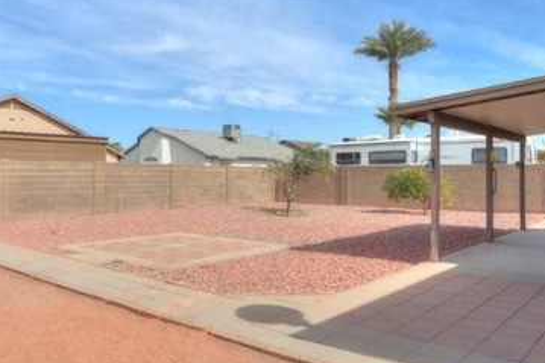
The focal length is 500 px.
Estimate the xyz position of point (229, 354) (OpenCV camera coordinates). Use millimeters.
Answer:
(-380, 1495, 4391)

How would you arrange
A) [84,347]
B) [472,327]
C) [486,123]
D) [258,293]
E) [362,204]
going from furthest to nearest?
[362,204]
[486,123]
[258,293]
[472,327]
[84,347]

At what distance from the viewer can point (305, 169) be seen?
723 inches

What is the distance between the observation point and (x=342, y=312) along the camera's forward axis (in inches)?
222

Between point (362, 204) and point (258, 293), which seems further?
point (362, 204)

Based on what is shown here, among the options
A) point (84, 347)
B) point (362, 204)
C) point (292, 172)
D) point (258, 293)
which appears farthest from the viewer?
point (362, 204)

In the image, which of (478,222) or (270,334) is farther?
(478,222)

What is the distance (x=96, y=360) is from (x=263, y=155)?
34.4 metres

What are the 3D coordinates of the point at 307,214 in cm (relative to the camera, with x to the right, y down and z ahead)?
(117, 119, 1847)

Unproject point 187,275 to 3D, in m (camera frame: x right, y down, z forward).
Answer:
(-1.29, 1.41, 7.50)

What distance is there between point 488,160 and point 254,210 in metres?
9.75

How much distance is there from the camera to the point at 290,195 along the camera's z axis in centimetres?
1902

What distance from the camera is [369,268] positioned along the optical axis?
27.0 ft

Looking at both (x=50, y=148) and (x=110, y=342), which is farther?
(x=50, y=148)

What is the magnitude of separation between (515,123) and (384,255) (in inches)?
192

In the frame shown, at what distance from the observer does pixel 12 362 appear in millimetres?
3938

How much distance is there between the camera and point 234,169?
895 inches

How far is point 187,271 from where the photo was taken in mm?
7838

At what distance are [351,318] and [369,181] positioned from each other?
16986 mm

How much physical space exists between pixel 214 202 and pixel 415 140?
8610 mm

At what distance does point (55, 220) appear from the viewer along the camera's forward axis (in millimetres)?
14461

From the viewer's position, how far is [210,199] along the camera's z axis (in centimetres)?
2150

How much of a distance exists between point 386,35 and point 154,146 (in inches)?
681
